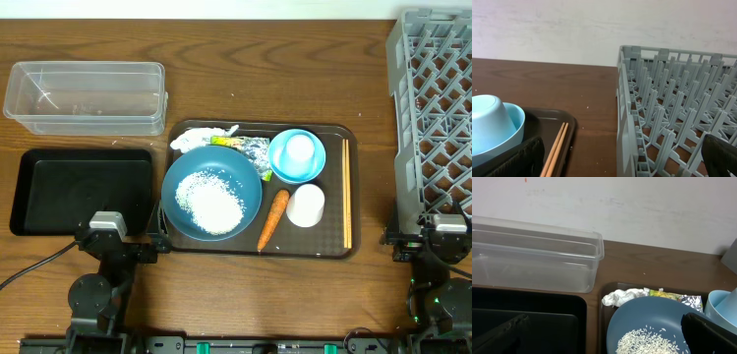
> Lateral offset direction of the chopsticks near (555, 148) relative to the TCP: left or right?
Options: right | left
left
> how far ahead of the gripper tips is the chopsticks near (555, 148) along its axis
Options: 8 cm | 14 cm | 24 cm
14 cm
